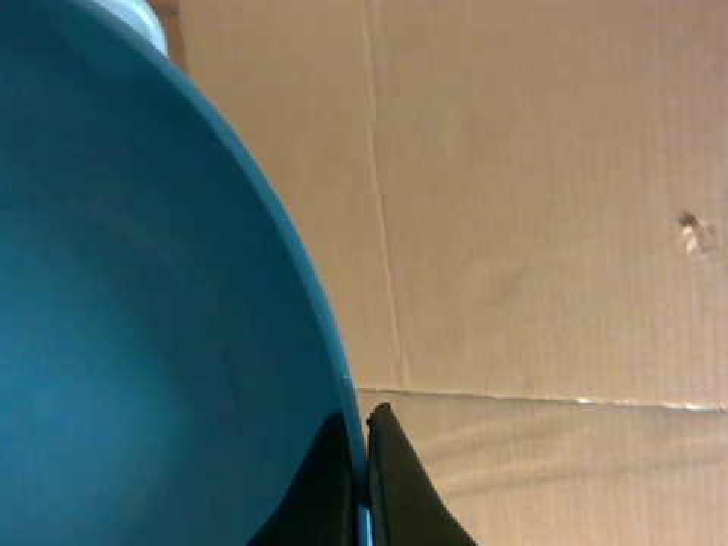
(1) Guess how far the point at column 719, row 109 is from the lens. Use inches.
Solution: 10.9in, roughly.
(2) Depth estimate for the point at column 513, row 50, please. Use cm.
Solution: I'd say 31.6cm.
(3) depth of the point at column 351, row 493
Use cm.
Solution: 6.7cm.
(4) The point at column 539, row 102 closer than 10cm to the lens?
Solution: nope
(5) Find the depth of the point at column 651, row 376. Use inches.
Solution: The depth is 12.5in.
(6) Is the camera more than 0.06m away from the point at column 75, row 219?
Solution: yep
